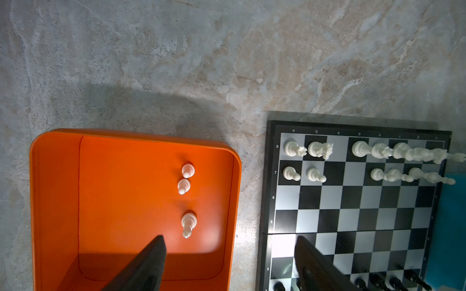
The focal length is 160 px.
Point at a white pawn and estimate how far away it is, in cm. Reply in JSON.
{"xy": [314, 176], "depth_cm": 20.8}
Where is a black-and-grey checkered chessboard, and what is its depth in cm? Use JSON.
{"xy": [366, 220], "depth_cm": 23.9}
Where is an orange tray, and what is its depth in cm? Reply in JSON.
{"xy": [107, 200], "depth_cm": 20.3}
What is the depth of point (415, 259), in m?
0.260
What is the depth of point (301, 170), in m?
0.218
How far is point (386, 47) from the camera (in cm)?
23.1
